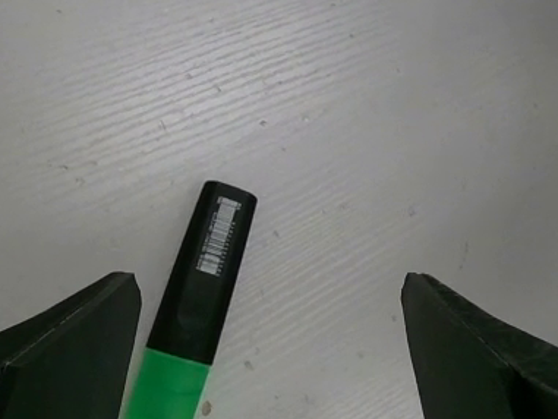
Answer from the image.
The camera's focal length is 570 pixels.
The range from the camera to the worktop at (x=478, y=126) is 291 millimeters.
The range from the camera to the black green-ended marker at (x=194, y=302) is 228 millimeters.
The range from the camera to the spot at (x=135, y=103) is 248 millimeters.
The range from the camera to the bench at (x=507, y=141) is 294 millimeters.
